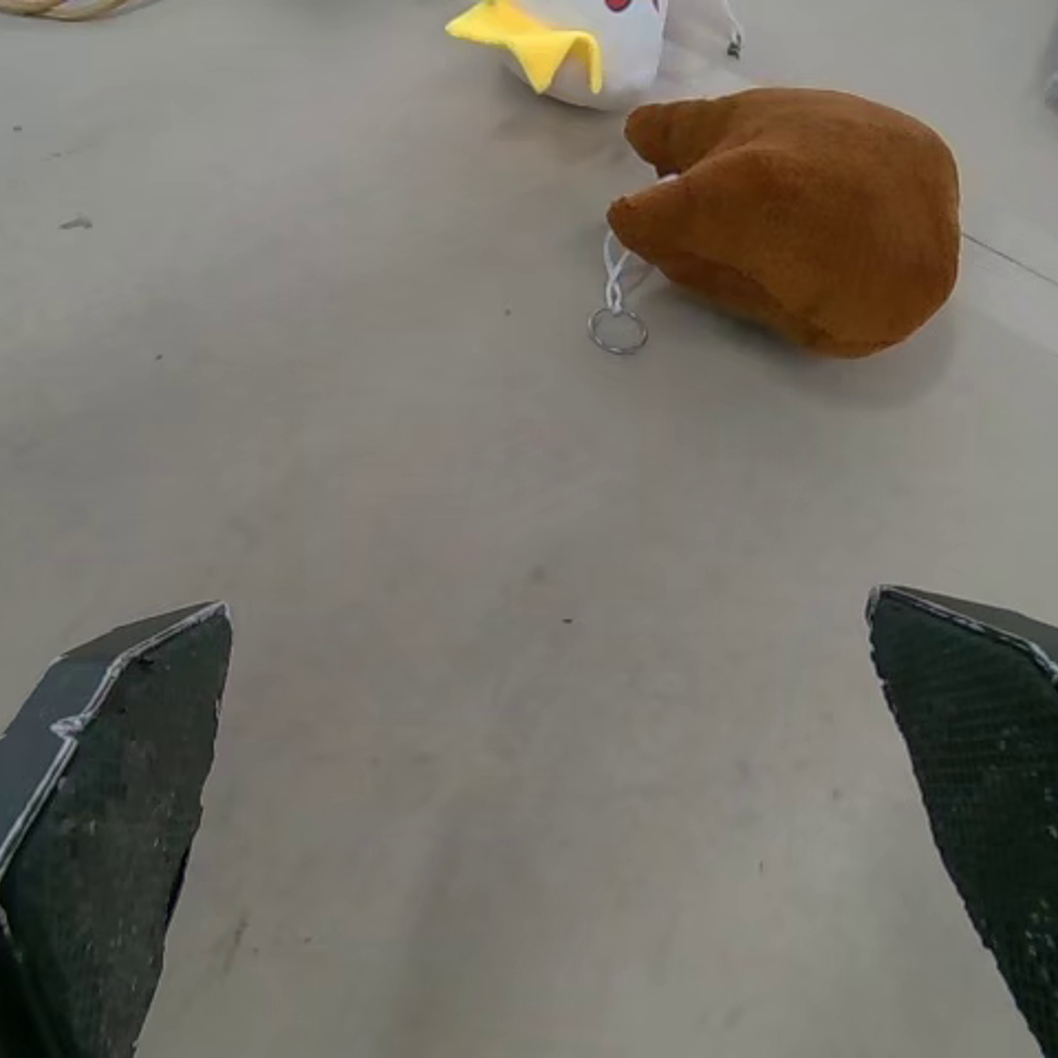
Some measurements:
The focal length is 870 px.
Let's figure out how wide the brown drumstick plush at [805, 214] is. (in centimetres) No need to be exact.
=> The brown drumstick plush at [805, 214] measures 8 cm across.
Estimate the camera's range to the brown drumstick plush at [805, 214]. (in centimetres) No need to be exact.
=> From the viewpoint of this photo, the brown drumstick plush at [805, 214] is 21 cm away.
